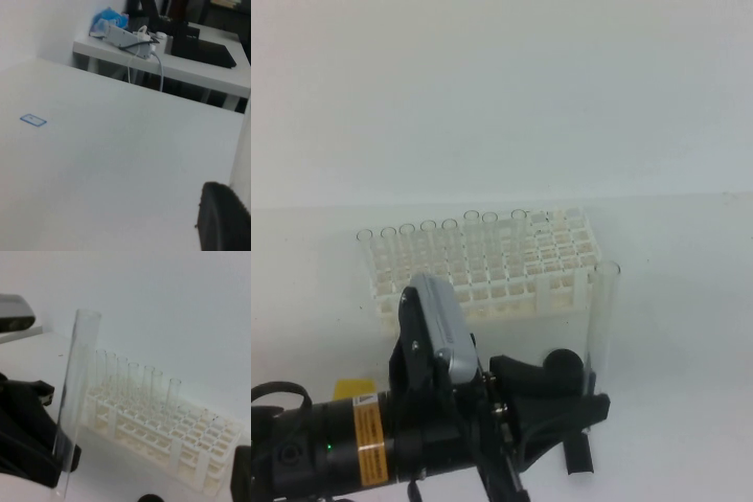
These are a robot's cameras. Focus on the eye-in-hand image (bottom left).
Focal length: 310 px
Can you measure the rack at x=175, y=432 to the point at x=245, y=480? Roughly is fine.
Approximately 367 mm
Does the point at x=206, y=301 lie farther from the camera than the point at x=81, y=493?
Yes
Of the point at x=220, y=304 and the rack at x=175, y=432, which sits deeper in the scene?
The point at x=220, y=304
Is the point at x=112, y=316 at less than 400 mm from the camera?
No
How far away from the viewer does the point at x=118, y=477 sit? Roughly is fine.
Approximately 474 mm
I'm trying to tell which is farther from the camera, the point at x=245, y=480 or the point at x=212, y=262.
The point at x=212, y=262
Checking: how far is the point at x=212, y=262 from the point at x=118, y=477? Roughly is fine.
Approximately 385 mm
